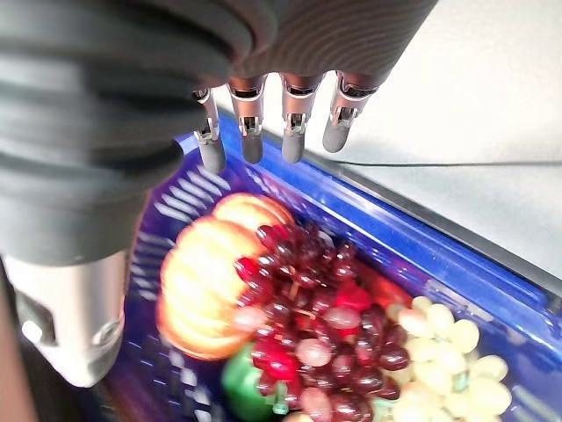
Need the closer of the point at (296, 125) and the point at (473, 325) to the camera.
point at (296, 125)

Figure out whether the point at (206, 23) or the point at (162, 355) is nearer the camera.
point at (206, 23)

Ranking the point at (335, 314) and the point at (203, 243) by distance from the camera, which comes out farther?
point at (203, 243)

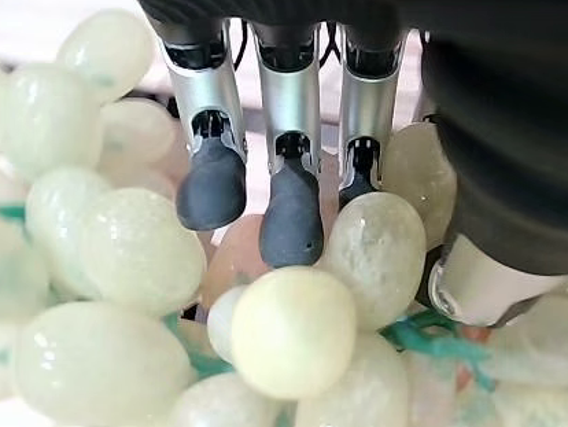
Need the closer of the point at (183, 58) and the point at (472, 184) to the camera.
point at (472, 184)

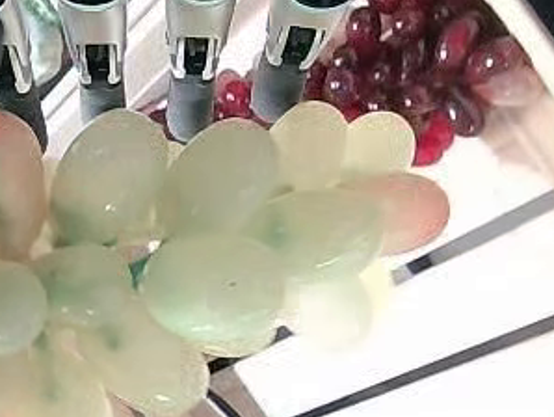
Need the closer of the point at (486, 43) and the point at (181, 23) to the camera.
point at (181, 23)

